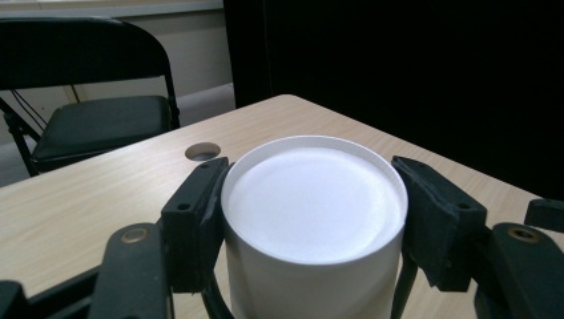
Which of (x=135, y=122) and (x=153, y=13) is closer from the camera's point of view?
(x=135, y=122)

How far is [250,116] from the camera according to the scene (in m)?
0.508

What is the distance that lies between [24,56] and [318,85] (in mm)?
1004

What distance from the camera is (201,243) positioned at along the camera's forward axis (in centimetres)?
7.2

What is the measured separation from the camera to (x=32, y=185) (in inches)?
13.45

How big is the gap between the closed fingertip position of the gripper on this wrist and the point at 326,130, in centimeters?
36.7

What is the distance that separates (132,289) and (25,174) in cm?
144.2

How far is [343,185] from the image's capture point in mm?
90

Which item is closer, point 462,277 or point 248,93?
point 462,277

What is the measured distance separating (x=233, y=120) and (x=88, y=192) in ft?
0.782

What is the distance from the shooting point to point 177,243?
70mm

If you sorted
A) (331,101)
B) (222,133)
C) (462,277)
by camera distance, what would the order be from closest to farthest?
1. (462,277)
2. (222,133)
3. (331,101)

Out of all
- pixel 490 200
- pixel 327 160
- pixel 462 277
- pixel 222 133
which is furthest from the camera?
pixel 222 133

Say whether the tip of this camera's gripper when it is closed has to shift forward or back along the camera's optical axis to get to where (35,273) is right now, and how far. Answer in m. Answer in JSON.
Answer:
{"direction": "forward", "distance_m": 0.134}

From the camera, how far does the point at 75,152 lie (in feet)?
2.766

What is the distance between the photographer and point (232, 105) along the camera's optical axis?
1.612 meters

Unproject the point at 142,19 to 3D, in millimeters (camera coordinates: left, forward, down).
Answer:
(630, 1302, -637)

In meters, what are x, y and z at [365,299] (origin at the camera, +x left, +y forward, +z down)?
(-0.022, 0.076, 0.037)

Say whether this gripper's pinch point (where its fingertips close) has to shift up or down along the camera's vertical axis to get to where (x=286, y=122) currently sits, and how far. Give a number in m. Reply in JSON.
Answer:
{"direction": "up", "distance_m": 0.068}

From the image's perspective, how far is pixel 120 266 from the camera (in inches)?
2.24

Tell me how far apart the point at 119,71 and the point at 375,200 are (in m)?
0.873

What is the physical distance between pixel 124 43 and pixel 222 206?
0.799 meters

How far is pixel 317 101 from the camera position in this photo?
1.342m

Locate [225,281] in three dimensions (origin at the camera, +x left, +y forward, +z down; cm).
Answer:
(4.8, 24.6, 10.5)

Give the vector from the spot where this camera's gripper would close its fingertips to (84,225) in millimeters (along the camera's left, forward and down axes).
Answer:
(213, 181, 62)

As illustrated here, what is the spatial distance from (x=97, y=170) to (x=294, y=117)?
308mm

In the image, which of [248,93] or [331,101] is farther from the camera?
[248,93]
